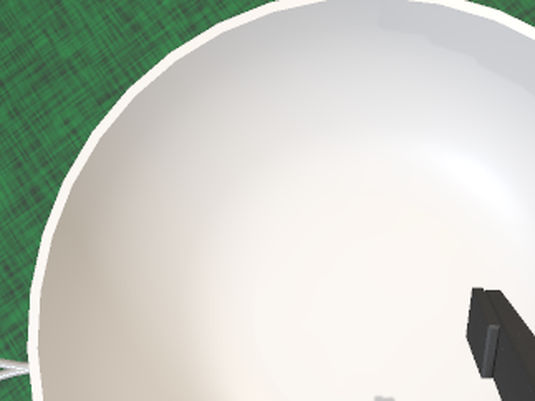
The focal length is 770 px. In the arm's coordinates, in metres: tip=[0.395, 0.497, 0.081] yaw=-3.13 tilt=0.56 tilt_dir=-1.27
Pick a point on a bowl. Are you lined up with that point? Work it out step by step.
Bowl: pixel (333, 302)
Spot straight below the gripper: (292, 294)
Gap right in the image ~ 0.013 m
Gap up in the image ~ -0.002 m
Image right, in the arm's axes = (cos(yaw), sin(yaw)) = (cos(-3.13), sin(-3.13)) = (-1.000, -0.012)
Image up, in the arm's axes = (-sin(yaw), cos(yaw)) = (0.012, -1.000)
Move = gap right * image right + gap up * image up = 0.013 * (-1.000, -0.012) + (-0.002) * (0.012, -1.000) = (-0.013, 0.002) m
Goal = tip + move = (0.395, 0.497) + (-0.013, 0.002) = (0.382, 0.499) m
Distance to move = sqrt((-0.013)**2 + 0.002**2) = 0.013 m
Lined up (within 0.02 m)? 0.013 < 0.02, so yes
